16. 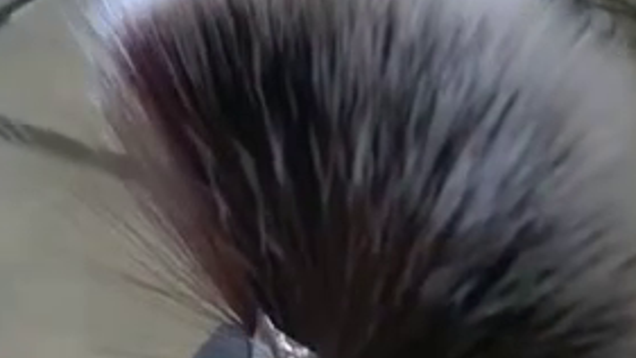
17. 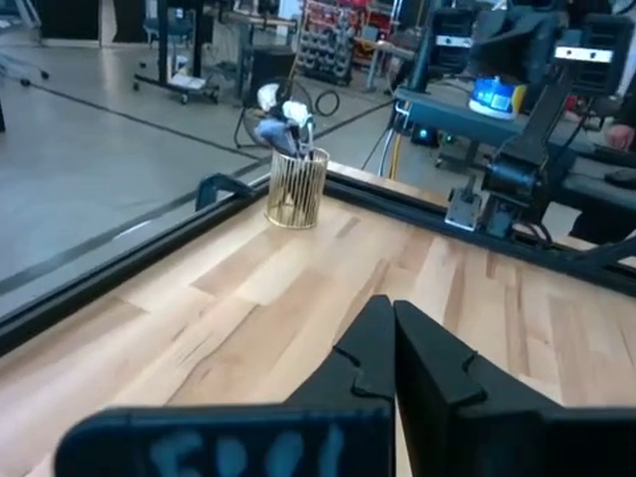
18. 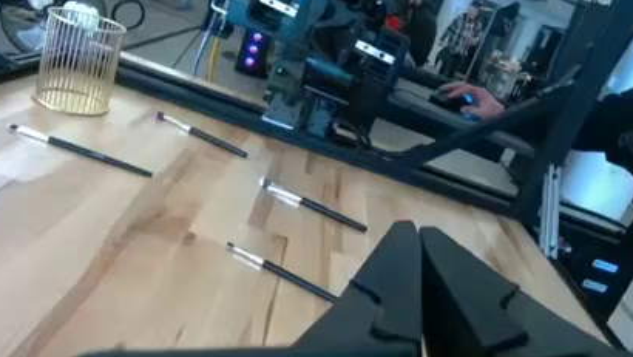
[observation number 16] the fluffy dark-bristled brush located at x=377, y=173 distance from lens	7.8 cm
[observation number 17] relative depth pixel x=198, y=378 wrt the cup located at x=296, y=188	-24.5 cm
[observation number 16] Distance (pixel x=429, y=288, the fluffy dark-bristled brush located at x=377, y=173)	1.3 cm
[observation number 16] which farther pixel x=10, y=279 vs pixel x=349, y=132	Pixel x=10, y=279
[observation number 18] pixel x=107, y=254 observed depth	30.3 cm
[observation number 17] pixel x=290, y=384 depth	36.2 cm
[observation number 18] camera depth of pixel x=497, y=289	7.2 cm
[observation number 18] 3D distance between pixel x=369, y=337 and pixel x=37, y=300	24.7 cm
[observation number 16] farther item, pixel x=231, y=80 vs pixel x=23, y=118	Pixel x=23, y=118
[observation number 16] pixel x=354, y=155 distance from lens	7.9 cm
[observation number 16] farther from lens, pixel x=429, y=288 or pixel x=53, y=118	Pixel x=53, y=118
